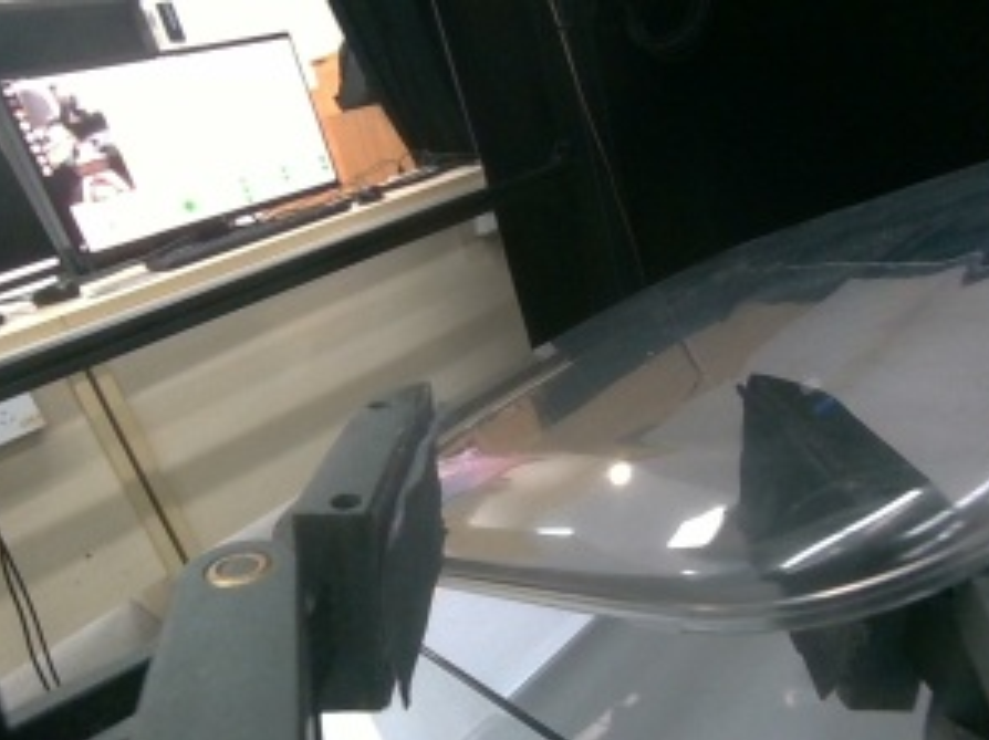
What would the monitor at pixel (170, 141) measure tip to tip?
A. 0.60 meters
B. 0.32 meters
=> A.
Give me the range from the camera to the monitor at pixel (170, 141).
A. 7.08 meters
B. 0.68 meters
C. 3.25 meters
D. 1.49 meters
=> D.
